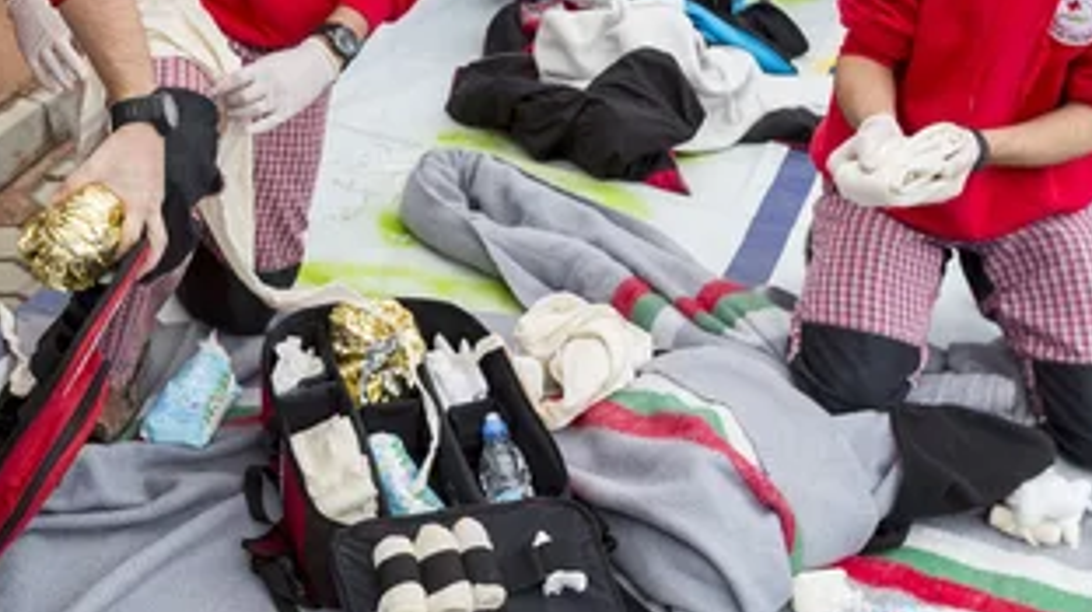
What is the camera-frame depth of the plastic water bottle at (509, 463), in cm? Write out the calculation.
Edges: (486, 413), (521, 500)
Actual size across the view ≈ 14.2 cm
Size in the image = √((521 − 486)² + (500 − 413)²) = 94 px
Focal length ≈ 1840 px
Distance = focal length × actual size / size in the image = 1840 × 14.2 / 94 = 278.0 cm
